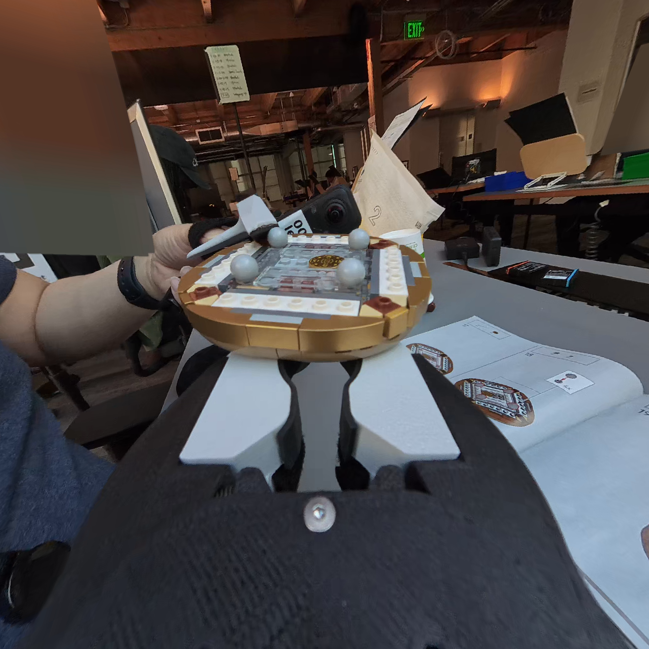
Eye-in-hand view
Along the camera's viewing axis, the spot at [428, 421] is 0.07m out.
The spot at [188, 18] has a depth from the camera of 3.62m.
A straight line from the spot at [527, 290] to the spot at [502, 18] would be 7.31m long.
